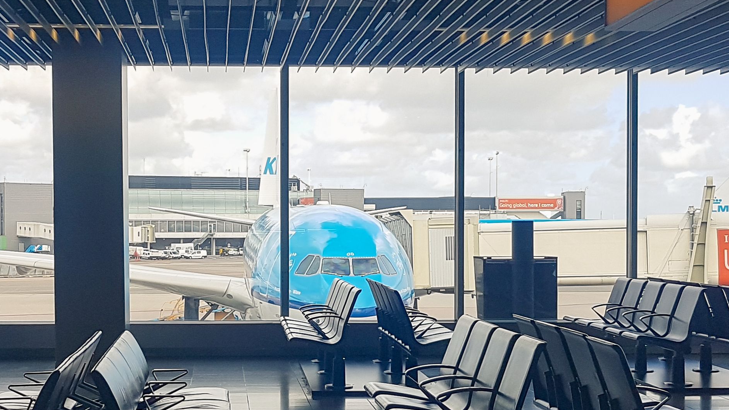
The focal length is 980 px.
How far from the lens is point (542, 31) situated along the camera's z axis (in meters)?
8.82

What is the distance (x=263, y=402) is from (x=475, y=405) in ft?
10.4

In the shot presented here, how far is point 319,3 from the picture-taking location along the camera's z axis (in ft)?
28.2

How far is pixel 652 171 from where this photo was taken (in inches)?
445

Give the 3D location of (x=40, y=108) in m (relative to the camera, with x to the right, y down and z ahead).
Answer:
(-3.37, -1.00, 10.11)

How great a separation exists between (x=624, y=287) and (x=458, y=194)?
6.92 feet

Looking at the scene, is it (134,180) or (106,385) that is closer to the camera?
(106,385)

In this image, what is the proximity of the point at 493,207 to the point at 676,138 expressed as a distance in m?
2.21

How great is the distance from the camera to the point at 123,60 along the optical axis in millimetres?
10126

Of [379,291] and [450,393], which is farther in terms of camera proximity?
[379,291]

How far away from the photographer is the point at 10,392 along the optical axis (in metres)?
8.24

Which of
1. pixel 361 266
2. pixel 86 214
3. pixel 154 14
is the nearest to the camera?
pixel 154 14

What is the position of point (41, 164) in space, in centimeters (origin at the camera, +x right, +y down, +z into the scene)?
(-334, -41, 1002)

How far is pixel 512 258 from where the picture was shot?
410 inches

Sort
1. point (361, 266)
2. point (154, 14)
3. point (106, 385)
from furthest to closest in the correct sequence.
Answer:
point (361, 266) → point (154, 14) → point (106, 385)

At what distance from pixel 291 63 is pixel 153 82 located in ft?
4.99

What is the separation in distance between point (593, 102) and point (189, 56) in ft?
15.0

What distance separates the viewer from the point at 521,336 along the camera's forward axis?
183 inches

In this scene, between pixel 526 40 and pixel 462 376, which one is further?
pixel 526 40

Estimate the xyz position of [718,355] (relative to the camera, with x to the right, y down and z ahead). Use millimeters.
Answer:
(3908, 1676, 10930)

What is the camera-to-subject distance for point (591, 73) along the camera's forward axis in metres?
11.2

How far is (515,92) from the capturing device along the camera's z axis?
11.3 m

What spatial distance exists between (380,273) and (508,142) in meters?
2.15
